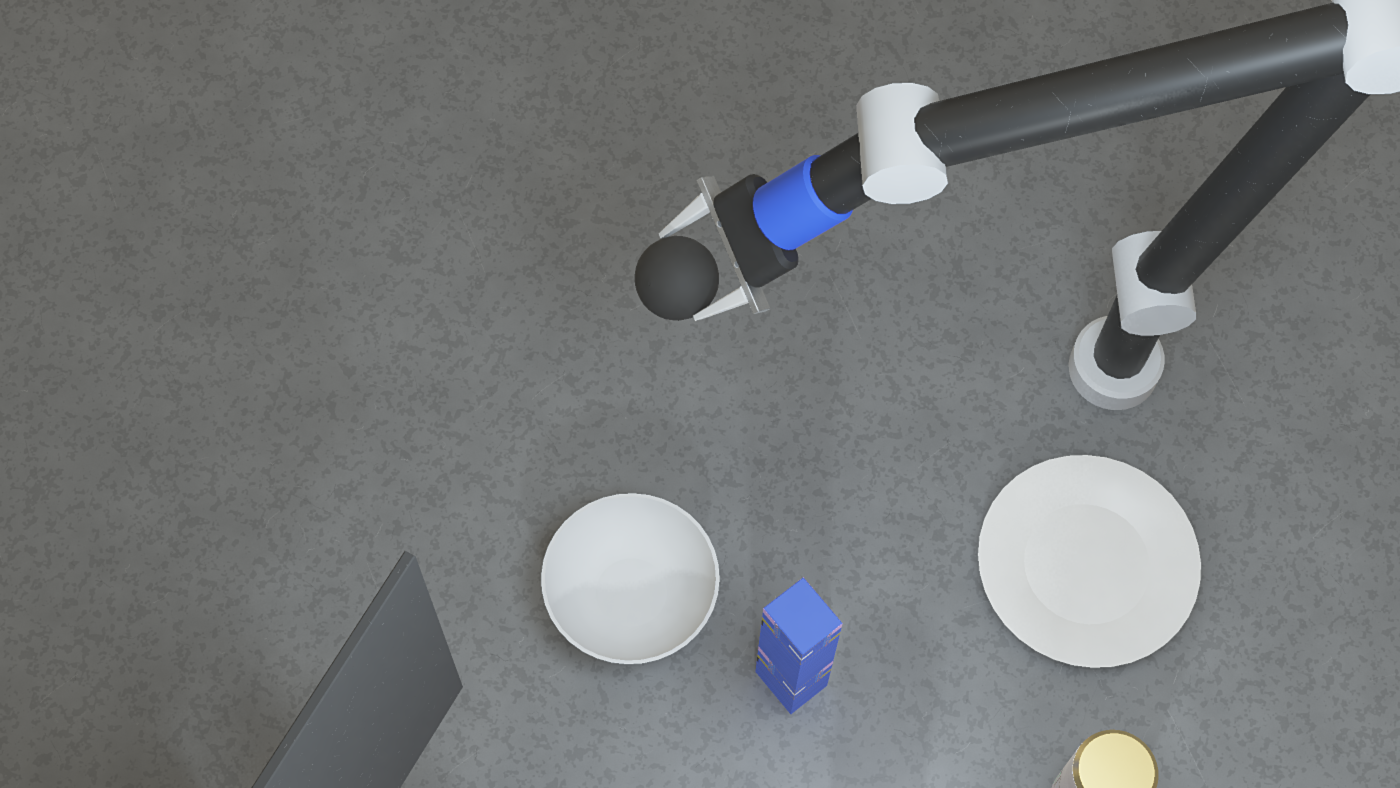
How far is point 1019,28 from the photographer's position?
2.065 m

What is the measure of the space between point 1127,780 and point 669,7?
85.2cm

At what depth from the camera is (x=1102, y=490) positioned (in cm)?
188.1

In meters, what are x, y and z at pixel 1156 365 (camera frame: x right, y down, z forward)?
(0.397, -0.025, 1.898)

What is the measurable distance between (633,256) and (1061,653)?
519 millimetres

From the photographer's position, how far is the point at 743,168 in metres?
2.006

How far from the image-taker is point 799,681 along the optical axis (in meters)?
1.720

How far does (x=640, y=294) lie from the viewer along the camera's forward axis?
5.593 ft

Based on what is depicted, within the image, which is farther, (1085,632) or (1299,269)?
(1299,269)

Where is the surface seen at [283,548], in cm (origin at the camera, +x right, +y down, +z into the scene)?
(-35.6, 13.2, 186.4)

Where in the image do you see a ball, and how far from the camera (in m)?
[676, 278], 1.683 m

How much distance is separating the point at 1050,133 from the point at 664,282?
0.338 metres

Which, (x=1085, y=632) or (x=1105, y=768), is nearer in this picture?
(x=1105, y=768)

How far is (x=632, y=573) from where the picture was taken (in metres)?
1.854

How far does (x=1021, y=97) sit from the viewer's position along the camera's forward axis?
150.1cm

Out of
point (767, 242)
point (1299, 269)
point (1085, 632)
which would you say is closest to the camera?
point (767, 242)

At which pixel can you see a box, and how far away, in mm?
(797, 645), 1643 mm

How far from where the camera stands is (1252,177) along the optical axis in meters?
1.562

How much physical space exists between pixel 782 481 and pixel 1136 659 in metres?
0.334
